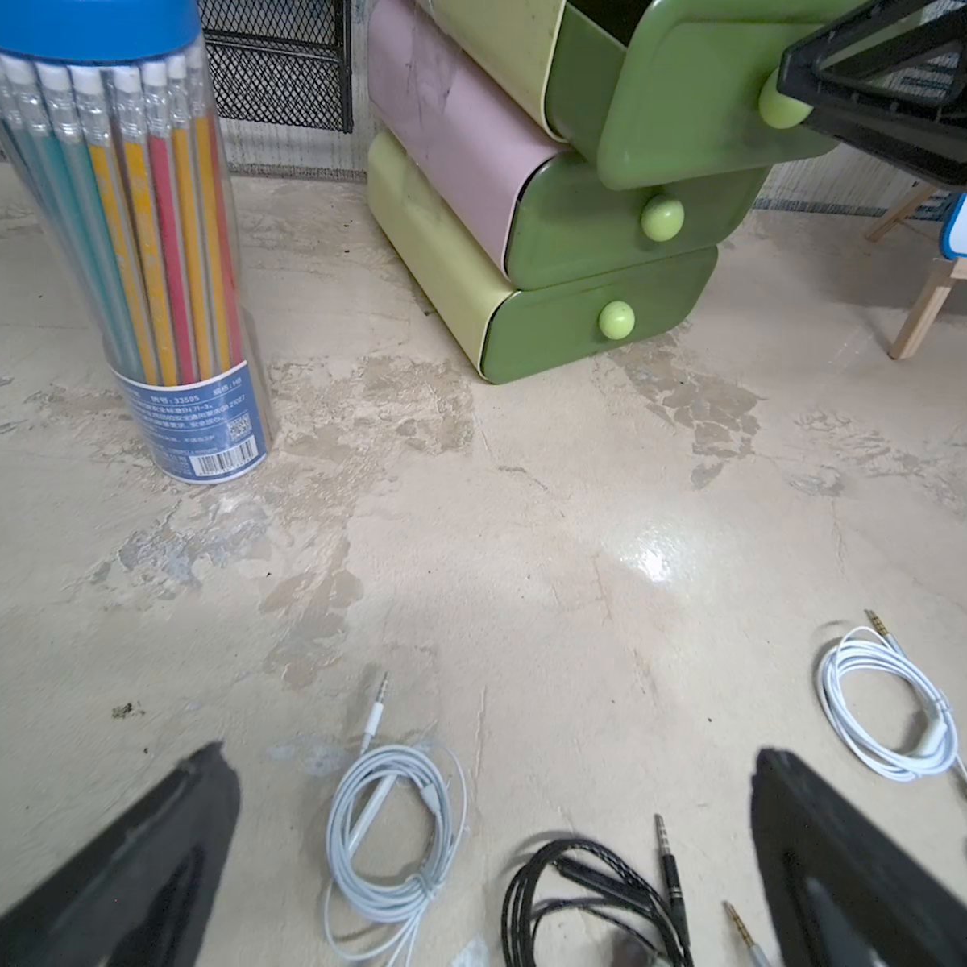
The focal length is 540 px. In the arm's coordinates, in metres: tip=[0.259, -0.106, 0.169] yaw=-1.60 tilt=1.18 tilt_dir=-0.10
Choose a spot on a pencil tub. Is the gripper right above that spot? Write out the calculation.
Pencil tub: at (151, 252)
Going straight down, the gripper lands at: (429, 875)
Error right in the image ~ -0.124 m
Error up in the image ~ 0.159 m
Image right, in the arm's axes = (cos(yaw), sin(yaw)) = (cos(-1.60), sin(-1.60)) = (-0.029, -1.000)
Image up, in the arm's axes = (-sin(yaw), cos(yaw)) = (1.000, -0.029)
Move = error right * image right + error up * image up = -0.124 * (-0.029, -1.000) + 0.159 * (1.000, -0.029) = (0.163, 0.119) m
New position = tip + move = (0.259, -0.106) + (0.163, 0.119) = (0.422, 0.013) m
Distance to move = sqrt(0.163**2 + 0.119**2) = 0.202 m
Lined up (within 0.02 m)? 0.202 >= 0.02, so no
